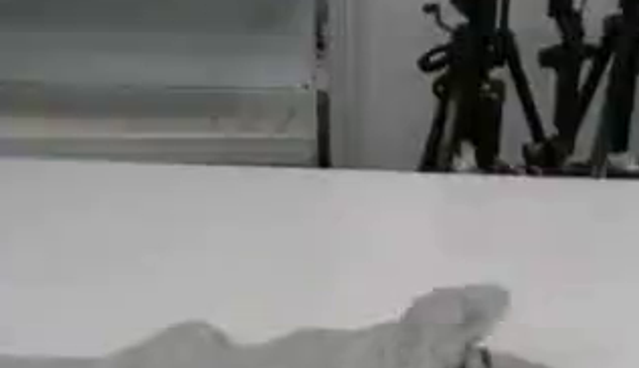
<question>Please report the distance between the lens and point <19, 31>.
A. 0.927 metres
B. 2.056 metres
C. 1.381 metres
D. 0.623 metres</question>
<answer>C</answer>
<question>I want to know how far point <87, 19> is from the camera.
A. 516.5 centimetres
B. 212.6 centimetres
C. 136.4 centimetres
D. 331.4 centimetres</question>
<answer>C</answer>
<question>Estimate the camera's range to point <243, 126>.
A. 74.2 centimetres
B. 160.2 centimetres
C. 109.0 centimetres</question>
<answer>C</answer>
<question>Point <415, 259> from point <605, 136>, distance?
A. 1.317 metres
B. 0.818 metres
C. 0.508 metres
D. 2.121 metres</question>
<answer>B</answer>
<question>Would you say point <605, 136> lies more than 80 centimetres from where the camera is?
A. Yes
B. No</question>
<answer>A</answer>
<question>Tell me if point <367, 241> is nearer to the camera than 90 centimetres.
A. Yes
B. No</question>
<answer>A</answer>
